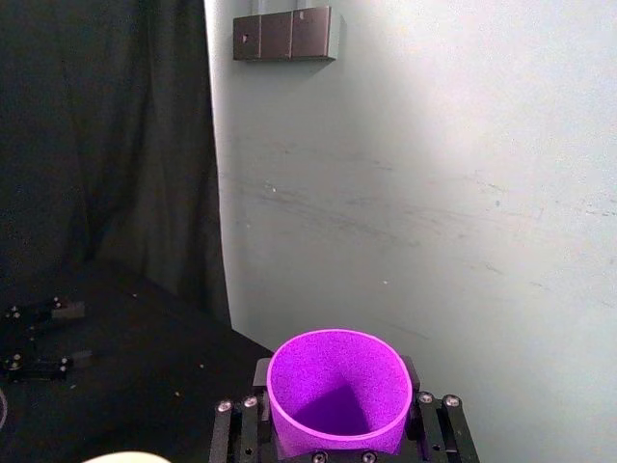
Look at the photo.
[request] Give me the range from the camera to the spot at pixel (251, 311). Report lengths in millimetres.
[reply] 1084 mm
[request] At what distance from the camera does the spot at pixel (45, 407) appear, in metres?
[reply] 0.476 m
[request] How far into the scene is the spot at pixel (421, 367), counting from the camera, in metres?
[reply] 0.783 m
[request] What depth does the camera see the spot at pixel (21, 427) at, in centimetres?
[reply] 45.0 cm
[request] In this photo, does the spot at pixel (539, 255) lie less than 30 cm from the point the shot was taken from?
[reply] no
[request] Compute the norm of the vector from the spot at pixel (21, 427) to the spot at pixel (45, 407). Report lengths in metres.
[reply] 0.030 m
